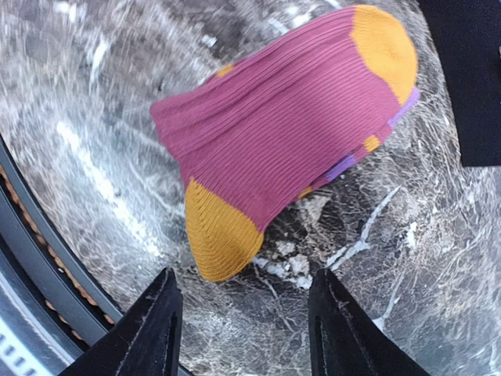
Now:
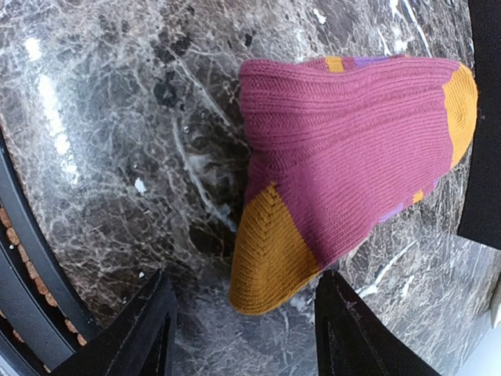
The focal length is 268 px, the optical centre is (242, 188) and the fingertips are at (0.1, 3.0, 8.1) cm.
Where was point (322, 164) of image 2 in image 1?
[228, 151]
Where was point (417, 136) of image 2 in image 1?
[333, 91]
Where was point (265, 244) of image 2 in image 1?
[205, 223]
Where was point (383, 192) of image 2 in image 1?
[314, 152]
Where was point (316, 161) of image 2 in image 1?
[222, 151]
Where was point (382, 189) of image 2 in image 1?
[311, 151]
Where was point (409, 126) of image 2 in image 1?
[316, 87]
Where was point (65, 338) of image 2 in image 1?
[105, 328]
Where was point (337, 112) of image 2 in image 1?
[221, 110]
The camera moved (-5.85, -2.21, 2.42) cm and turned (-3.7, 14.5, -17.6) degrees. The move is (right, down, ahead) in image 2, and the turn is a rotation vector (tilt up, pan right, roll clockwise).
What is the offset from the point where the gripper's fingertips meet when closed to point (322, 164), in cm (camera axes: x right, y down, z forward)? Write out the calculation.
In image 1: (228, 151)
Lens distortion: small
Without the rotation = (228, 151) rotated by (3.7, -14.5, 17.6) degrees = (174, 118)
Shift in x = 174 - 322 = -148 px
Pixels from centre = 174 - 242 = -68 px
Depth = (focal length · move right - pixels from centre · move ahead) / shift = (268 · (-5.85) - (-68) · 2.42) / (-148) = (-1567.8 - (-164.56)) / (-148) = -1403.24 / (-148) = 9.5 cm
Right of the camera = (x - centre x) · depth / focal length = (322 - 242) · 9.5 / 268 = 2.8 cm
Down from the camera = (y - centre y) · depth / focal length = (164 - 188) · 9.5 / 268 = -0.9 cm
From the fingertips = (right, down, depth) - fingertips = (2.8, -0.9, 9.5) - (0.1, 3.0, 8.1) = (2.7, -3.9, 1.4) cm
Between the fingers? no
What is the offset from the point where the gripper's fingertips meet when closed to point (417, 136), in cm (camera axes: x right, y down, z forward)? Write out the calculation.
In image 1: (333, 91)
Lens distortion: too large to triangulate
Estimated depth ≈ 11.3 cm
Right of the camera ≈ 8.8 cm
Down from the camera ≈ -2.6 cm
From the fingertips = (right, down, depth) - fingertips = (8.8, -2.6, 11.3) - (0.1, 3.0, 8.1) = (8.7, -5.6, 3.2) cm
Between the fingers? no
